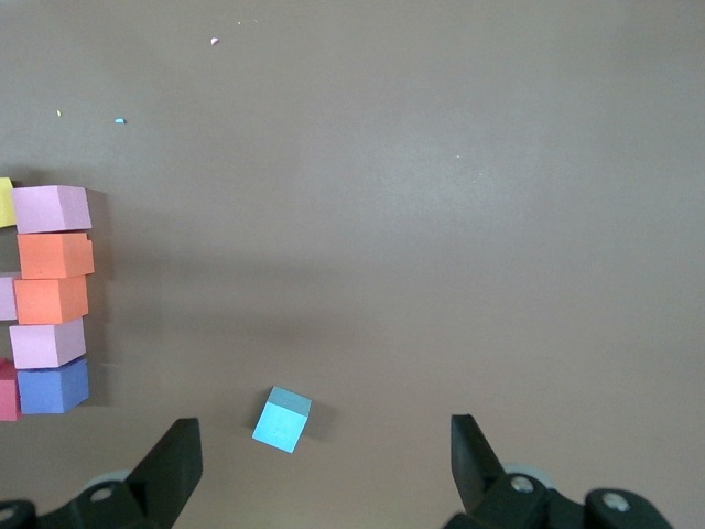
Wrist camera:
To crop the orange block at column 50, row 256 out of the photo while keeping the light-blue cube at column 284, row 416, which edge should you trim from: top or bottom? -> top
Suppose someone mistakenly exchanged the positions of the light-blue cube at column 284, row 416 and the pink block at column 8, row 308. Would the light-blue cube at column 284, row 416 end up on the right or left of the pink block at column 8, row 308 from this camera's view? -> left
If this photo were printed across a two-page spread, which page would the orange block at column 50, row 256 be on, left or right? -> left
If the light-blue cube at column 284, row 416 were stacked directly on top of the pink block at column 8, row 308, which way would the light-blue cube at column 284, row 416 have to shift sideways in the image: right or left? -> left
